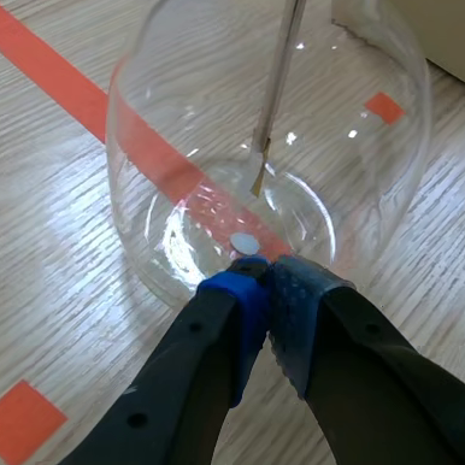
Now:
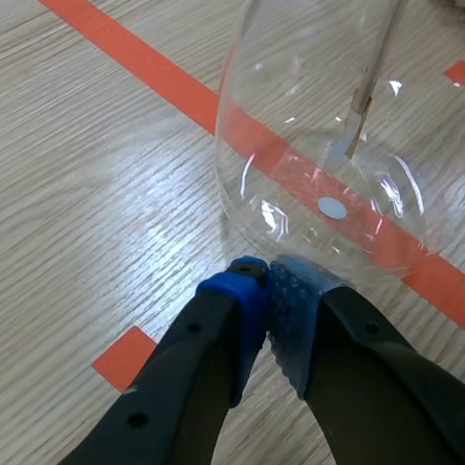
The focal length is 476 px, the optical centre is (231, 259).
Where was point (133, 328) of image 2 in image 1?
[20, 382]
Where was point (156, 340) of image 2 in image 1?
[46, 395]
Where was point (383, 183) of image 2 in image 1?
[298, 218]
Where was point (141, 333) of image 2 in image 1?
[29, 387]
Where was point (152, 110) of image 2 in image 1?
[56, 128]
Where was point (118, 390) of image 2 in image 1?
[0, 456]
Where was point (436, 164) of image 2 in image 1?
[351, 200]
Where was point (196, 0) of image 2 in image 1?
[113, 5]
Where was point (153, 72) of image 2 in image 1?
[60, 84]
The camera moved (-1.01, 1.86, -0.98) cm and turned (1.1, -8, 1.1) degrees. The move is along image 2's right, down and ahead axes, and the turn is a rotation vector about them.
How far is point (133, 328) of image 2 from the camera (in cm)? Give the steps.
In image 1: (20, 382)
Lens distortion: small
Without the rotation = (20, 382) rotated by (-1.1, 8, -1.1) degrees = (97, 389)
Shift in y = 389 − 328 = 61 px
Pixels from centre = 389 − 259 = 130 px
Depth = (focal length × move down − pixels from centre × move ahead) / shift = (476 × 1.86 − 130 × (-0.98)) / 61 = (885.36 − (-127.4)) / 61 = 1012.76 / 61 = 16.6 cm
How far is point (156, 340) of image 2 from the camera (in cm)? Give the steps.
In image 1: (46, 395)
Lens distortion: small
Without the rotation = (46, 395) rotated by (-1.1, 8, -1.1) degrees = (121, 402)
Shift in y = 402 − 340 = 62 px
Pixels from centre = 402 − 259 = 143 px
Depth = (focal length × move down − pixels from centre × move ahead) / shift = (476 × 1.86 − 143 × (-0.98)) / 62 = (885.36 − (-140.14)) / 62 = 1025.5 / 62 = 16.5 cm
